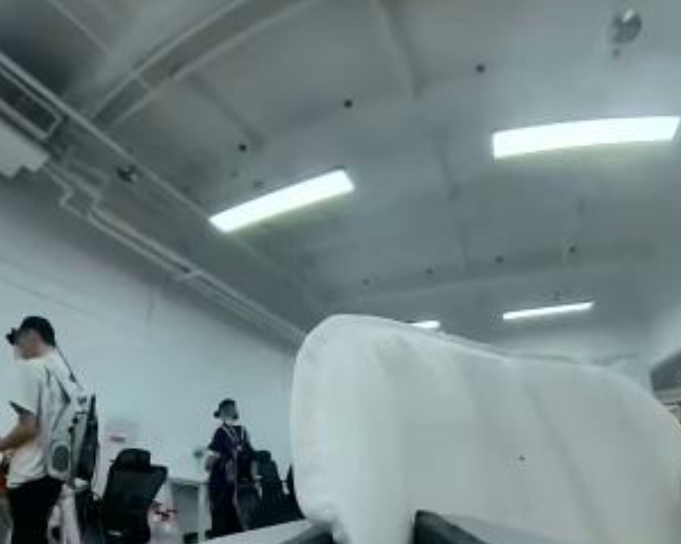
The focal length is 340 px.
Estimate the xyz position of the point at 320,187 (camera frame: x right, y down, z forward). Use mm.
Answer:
(-140, -571, 2368)

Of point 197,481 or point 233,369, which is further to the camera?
point 233,369

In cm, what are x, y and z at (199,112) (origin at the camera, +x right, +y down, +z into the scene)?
(-116.1, -134.3, 277.2)

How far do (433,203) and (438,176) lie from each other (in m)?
0.429

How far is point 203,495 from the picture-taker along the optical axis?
2748 mm

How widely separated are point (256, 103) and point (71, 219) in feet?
6.209

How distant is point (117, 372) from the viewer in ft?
9.207

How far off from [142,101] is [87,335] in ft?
6.368

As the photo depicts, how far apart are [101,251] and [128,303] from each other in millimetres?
554

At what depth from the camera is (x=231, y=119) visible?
2.858 meters

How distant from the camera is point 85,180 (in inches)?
96.65

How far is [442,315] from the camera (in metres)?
5.554

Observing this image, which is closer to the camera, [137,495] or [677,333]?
[137,495]

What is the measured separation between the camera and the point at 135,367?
2.982 m

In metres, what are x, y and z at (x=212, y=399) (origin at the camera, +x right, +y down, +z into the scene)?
(-1.490, 1.410, 3.672)

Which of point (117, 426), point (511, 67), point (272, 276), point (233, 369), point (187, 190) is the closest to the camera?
point (511, 67)

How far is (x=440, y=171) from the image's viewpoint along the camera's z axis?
3.302 metres

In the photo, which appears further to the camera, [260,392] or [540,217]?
[260,392]

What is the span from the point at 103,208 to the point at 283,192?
148.8 centimetres

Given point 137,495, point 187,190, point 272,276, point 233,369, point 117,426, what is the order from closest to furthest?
point 137,495 → point 117,426 → point 187,190 → point 233,369 → point 272,276

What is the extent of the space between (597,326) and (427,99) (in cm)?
432.7

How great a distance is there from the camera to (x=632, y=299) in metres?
4.362

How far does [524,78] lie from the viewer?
2329mm
